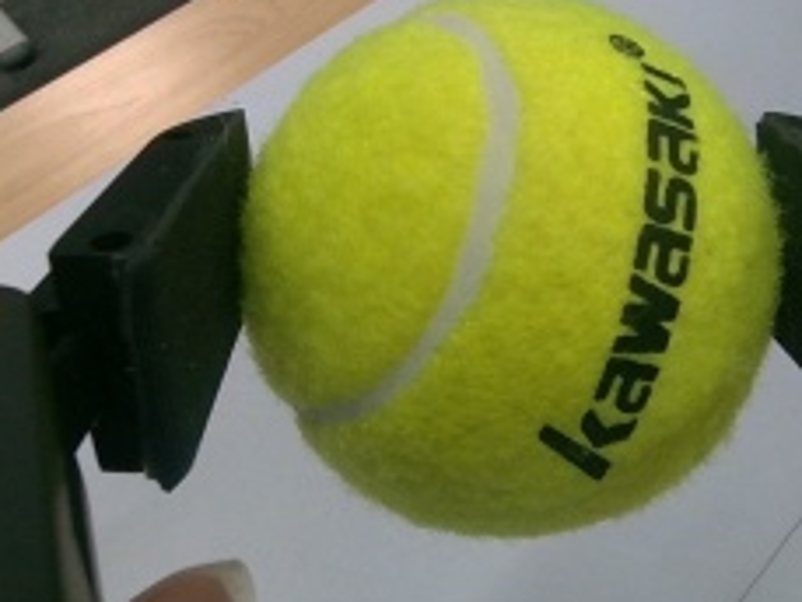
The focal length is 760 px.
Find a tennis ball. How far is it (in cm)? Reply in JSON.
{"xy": [509, 267], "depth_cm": 8.1}
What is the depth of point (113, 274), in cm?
7.4
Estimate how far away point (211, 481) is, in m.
0.262
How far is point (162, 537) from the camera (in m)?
0.251
